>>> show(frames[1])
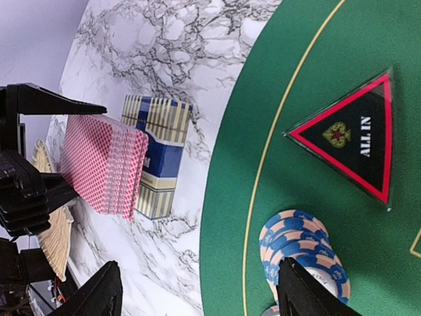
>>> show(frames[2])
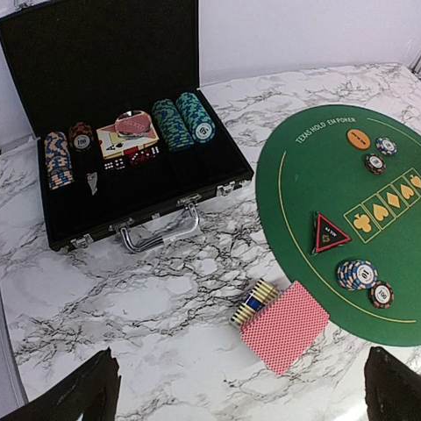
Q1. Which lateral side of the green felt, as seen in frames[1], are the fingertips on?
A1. Left

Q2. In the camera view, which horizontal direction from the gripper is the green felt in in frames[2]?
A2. Right

